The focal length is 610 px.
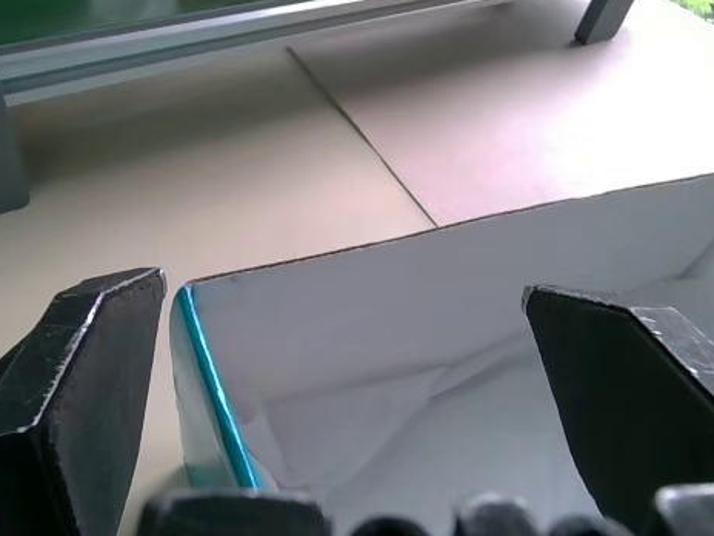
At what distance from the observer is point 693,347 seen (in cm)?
7.4

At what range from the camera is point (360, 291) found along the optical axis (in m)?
0.172

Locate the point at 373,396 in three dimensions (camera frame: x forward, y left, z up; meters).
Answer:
(0.224, -0.006, -0.047)

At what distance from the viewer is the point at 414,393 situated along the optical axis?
230 millimetres

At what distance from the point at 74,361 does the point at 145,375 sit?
0.030 metres

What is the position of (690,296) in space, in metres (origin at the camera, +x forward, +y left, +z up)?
(0.284, -0.149, -0.013)

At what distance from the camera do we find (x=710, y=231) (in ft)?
0.869

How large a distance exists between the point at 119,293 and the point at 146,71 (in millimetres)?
222

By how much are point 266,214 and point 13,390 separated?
0.784ft

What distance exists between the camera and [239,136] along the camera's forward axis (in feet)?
1.089

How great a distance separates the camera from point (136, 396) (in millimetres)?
86

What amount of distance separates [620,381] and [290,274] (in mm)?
87

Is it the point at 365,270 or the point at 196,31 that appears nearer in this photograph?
the point at 365,270

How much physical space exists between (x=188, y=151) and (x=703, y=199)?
0.772ft

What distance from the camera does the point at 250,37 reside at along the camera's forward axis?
303mm

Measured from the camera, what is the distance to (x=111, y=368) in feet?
0.242

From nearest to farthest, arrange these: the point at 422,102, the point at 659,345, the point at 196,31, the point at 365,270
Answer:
the point at 659,345
the point at 365,270
the point at 196,31
the point at 422,102

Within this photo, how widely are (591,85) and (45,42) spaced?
0.366m

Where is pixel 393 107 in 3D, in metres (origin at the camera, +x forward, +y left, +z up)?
(0.377, -0.022, 0.099)

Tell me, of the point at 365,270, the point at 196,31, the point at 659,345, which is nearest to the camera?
the point at 659,345

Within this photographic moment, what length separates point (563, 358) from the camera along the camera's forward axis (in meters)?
0.096

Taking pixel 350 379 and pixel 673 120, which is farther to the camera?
pixel 673 120

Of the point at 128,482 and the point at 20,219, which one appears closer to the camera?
the point at 128,482
